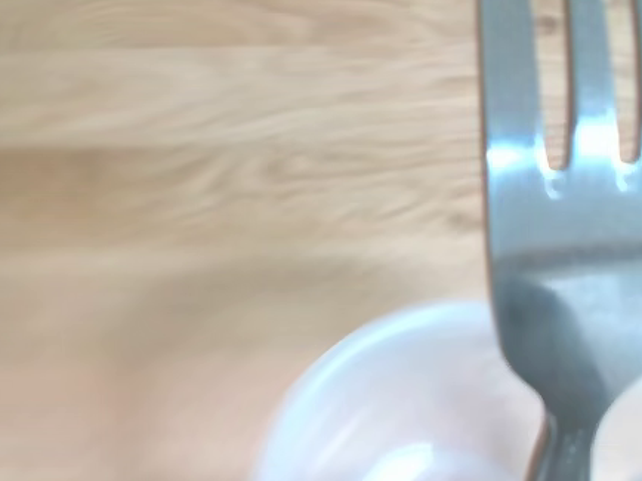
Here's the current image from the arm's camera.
The camera's distance to the spot at pixel (25, 117) comes out to 42.9 cm.
The depth of the spot at pixel (465, 130) is 46.6 cm.
In camera coordinates, the spot at pixel (466, 182) has a depth of 45.2 cm.
The additional distance from the camera to the spot at pixel (277, 11), beyond the spot at pixel (133, 397), is 9.8 cm.
Straight-line distance, the spot at pixel (133, 397) to the spot at pixel (312, 18): 22.4 cm.
The distance between the lens and the spot at pixel (312, 18) is 47.9 cm.
The camera's distance to the spot at pixel (5, 55) comes out to 44.1 cm.
